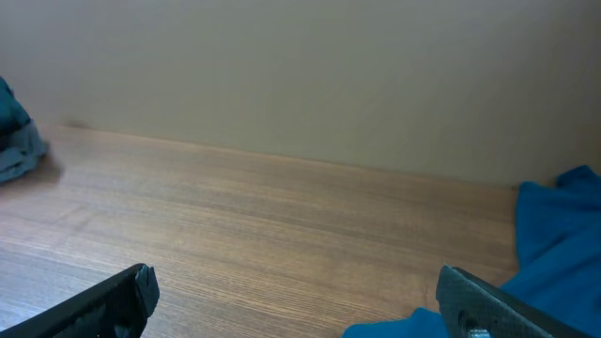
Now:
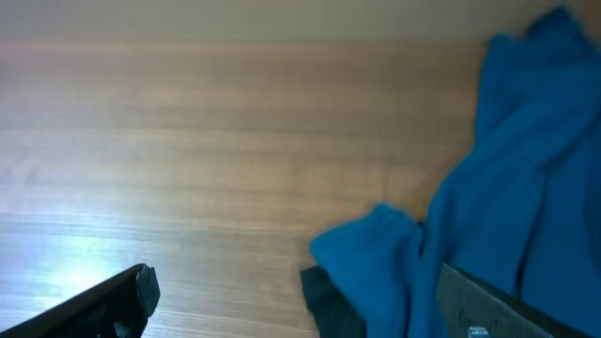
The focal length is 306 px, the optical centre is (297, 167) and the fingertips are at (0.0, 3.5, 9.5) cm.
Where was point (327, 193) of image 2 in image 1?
[362, 290]
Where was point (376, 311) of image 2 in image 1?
out of view
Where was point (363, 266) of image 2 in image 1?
out of view
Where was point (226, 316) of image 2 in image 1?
out of view
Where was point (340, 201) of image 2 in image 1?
[375, 300]
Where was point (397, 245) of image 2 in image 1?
out of view
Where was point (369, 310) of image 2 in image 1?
out of view
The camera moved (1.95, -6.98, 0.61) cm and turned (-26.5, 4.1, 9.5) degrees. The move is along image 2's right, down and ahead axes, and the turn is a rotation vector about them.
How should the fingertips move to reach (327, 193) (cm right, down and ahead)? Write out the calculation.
In image 1: (362, 290)
Lens distortion: small
Corrected for the turn = (362, 290) rotated by (26.5, -4.1, -9.5) degrees = (342, 133)
Parallax in y = 133 - 193 = -60 px
Pixels from centre = 133 - 167 = -34 px
Depth = (focal length * move down - pixels from centre * move ahead) / parallax = (306 * (-6.98) - (-34) * 0.61) / (-60) = (-2135.88 - (-20.74)) / (-60) = -2115.14 / (-60) = 35.3 cm
Right of the camera = (x - centre x) * depth / focal length = (327 - 297) * 35.3 / 306 = 3.5 cm
Down from the camera = (y - centre y) * depth / focal length = (193 - 167) * 35.3 / 306 = 3.0 cm
From the fingertips = (right, down, depth) - fingertips = (3.5, 3.0, 35.3) - (0.0, 3.5, 9.5) = (3.5, -0.5, 25.8) cm
Between the fingers? no
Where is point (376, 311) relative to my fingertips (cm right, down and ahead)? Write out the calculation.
In image 1: out of view, so can't triangulate
Estimated depth ≈ 26.7 cm
Right of the camera = (x - centre x) * depth / focal length = (376 - 297) * 26.7 / 306 = 6.9 cm
Down from the camera = (y - centre y) * depth / focal length = (311 - 167) * 26.7 / 306 = 12.6 cm
From the fingertips = (right, down, depth) - fingertips = (6.9, 12.6, 26.7) - (0.0, 3.5, 9.5) = (6.9, 9.1, 17.2) cm
Between the fingers? no
